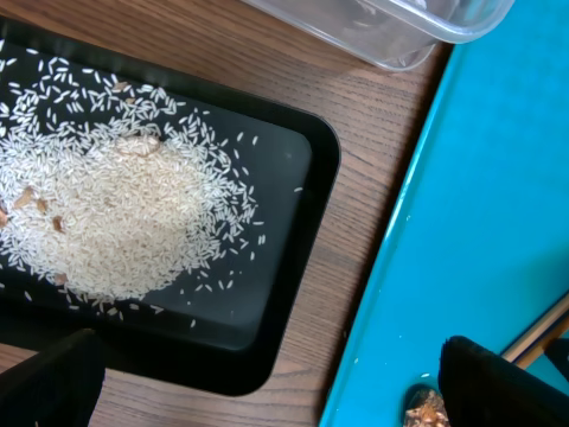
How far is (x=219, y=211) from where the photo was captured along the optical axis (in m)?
0.26

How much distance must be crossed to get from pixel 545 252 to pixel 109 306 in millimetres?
321

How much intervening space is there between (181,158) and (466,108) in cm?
19.6

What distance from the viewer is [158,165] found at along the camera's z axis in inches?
9.92

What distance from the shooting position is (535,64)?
0.26 metres

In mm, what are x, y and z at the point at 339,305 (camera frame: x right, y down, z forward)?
(40, 68, 286)

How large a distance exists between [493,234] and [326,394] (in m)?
0.17

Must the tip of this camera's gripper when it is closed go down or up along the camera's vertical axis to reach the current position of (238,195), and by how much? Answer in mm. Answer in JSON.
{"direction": "up", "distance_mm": 46}

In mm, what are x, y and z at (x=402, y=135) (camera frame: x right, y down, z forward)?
(81, -54, 268)

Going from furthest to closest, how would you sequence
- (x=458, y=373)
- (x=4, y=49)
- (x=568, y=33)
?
(x=568, y=33) → (x=4, y=49) → (x=458, y=373)

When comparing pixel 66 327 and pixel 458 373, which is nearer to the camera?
pixel 458 373

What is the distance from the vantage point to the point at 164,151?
0.25 m

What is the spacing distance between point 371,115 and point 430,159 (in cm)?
5.2

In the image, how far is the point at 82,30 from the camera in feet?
0.78

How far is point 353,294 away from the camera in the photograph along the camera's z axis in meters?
0.29

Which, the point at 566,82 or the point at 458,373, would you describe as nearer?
the point at 458,373

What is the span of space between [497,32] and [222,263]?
242 mm

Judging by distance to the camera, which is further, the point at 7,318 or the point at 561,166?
the point at 561,166

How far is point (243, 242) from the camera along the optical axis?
268mm

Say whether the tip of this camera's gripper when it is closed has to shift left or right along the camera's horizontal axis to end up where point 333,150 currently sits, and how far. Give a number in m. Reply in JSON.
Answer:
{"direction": "right", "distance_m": 0.032}

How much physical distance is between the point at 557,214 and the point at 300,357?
0.22 m

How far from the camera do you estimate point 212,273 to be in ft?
0.89

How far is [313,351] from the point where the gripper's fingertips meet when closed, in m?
0.21

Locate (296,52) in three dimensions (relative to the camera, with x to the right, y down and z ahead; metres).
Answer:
(0.008, -0.105, 0.252)

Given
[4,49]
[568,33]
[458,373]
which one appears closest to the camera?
[458,373]

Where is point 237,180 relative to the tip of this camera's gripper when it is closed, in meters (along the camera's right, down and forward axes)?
(-0.028, -0.056, 0.165)

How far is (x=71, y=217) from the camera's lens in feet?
0.83
